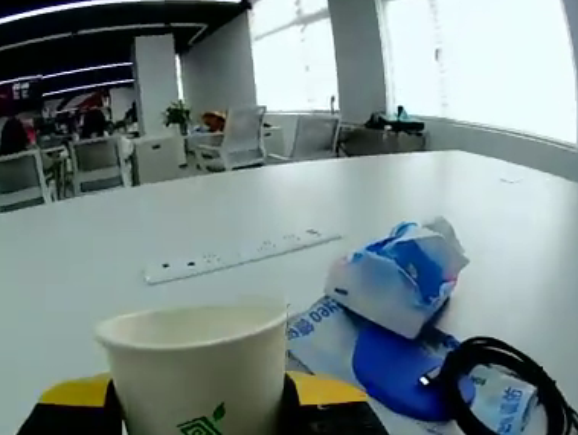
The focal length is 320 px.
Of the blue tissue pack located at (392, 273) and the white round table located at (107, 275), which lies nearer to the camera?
the blue tissue pack

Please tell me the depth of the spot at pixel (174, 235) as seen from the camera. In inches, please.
around 19.4 in

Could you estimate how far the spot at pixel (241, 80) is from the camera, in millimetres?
around 4331 mm

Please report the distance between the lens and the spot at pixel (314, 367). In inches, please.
around 8.2 in

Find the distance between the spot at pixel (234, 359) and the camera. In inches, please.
around 2.9 in

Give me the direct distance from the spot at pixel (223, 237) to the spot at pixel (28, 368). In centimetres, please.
around 33.7 cm

